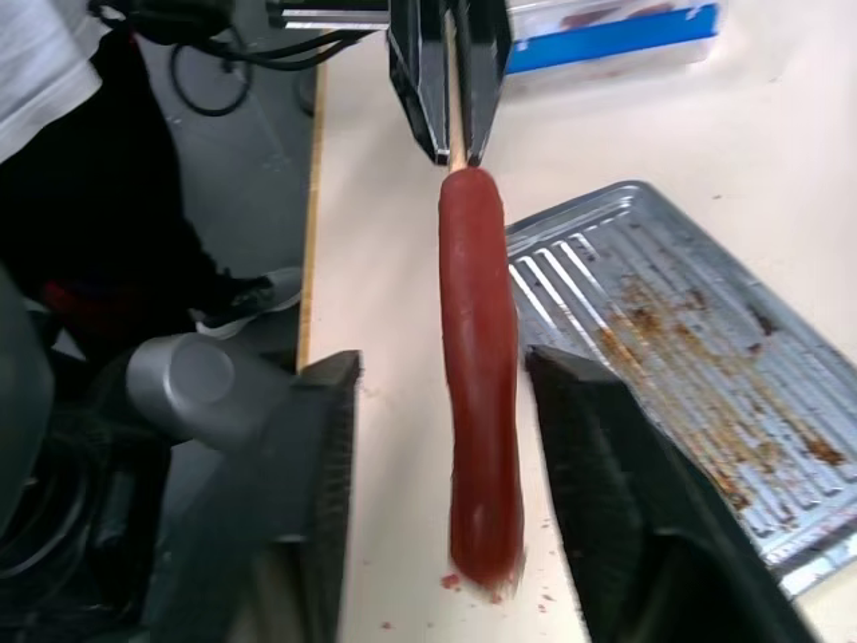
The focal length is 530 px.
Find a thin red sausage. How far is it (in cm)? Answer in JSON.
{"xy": [477, 307], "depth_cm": 10.5}
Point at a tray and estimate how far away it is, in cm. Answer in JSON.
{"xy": [623, 284], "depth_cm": 30.4}
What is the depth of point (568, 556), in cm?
8.4
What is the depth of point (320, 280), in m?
0.330
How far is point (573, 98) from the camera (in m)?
0.400
